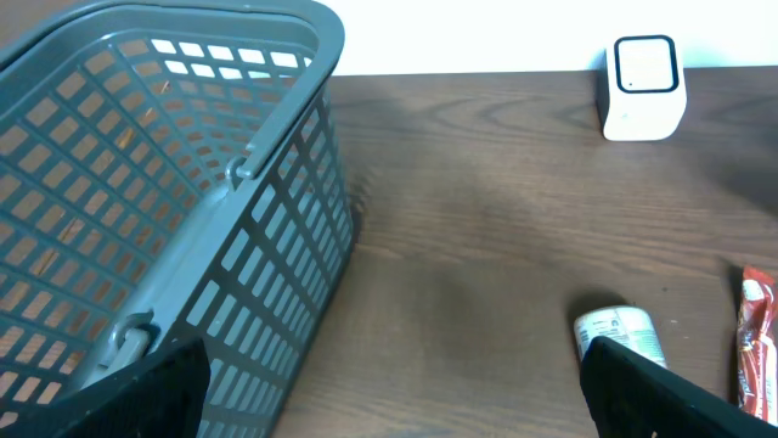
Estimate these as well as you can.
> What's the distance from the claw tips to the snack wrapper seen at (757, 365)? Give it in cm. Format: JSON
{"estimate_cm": 43.8}
